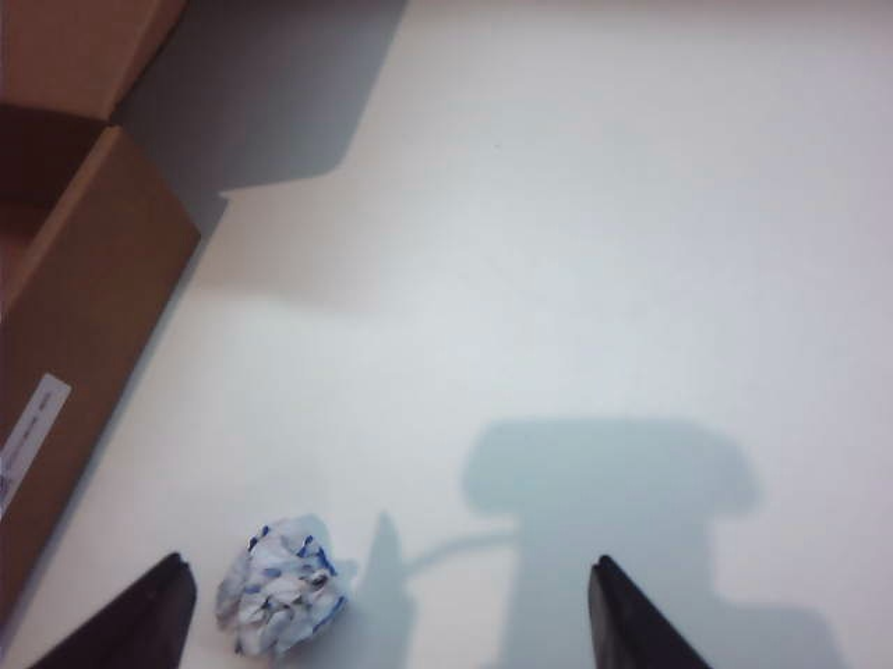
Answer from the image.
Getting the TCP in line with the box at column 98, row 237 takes 4.1 inches to the left and 0.2 inches up.
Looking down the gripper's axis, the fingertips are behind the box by 4.7 inches.
